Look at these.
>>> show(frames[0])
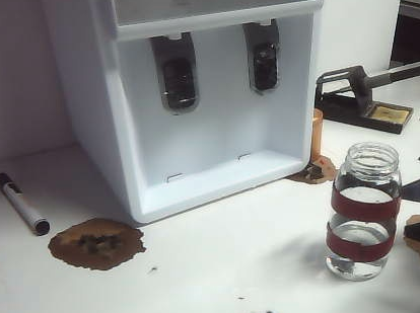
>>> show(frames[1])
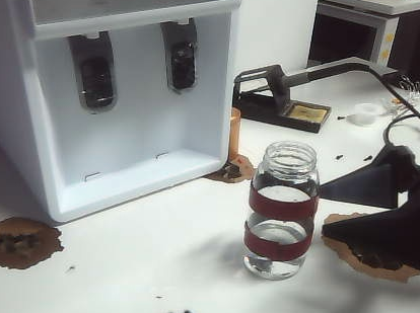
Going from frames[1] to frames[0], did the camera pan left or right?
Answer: Left
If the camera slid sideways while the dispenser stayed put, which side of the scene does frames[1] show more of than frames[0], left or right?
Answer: Right
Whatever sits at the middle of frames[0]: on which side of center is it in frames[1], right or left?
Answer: Left
